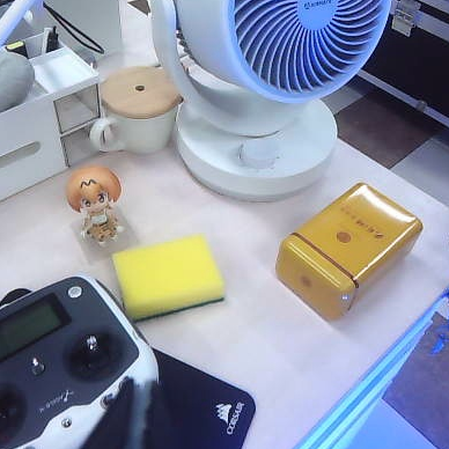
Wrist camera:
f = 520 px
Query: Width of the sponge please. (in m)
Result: 0.098 metres
